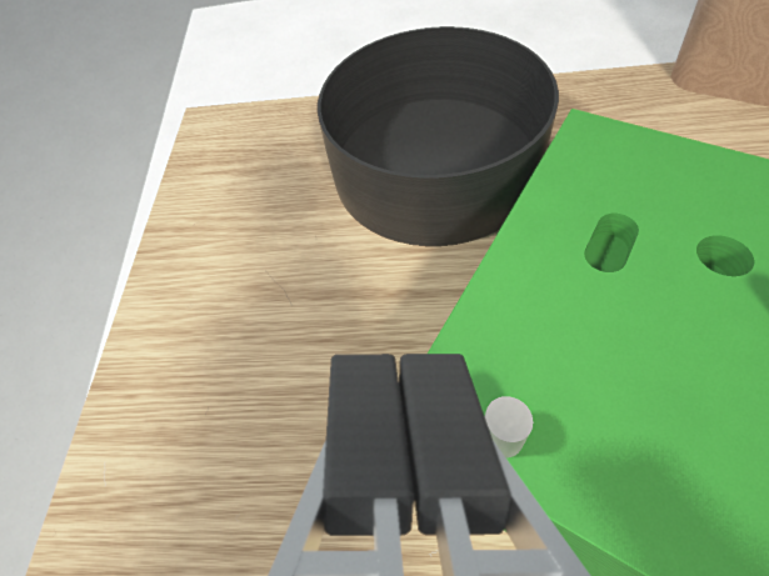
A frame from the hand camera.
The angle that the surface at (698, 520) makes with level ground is 0°.
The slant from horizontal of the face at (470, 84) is 88°.
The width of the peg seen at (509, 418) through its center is 0.5 inches.
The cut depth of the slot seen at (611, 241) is 0.5 inches.
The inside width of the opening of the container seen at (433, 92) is 4.6 inches.
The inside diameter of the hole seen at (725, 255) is 0.7 inches.
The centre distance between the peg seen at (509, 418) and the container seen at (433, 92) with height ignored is 6.7 inches.
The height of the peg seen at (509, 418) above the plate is 0.7 inches.
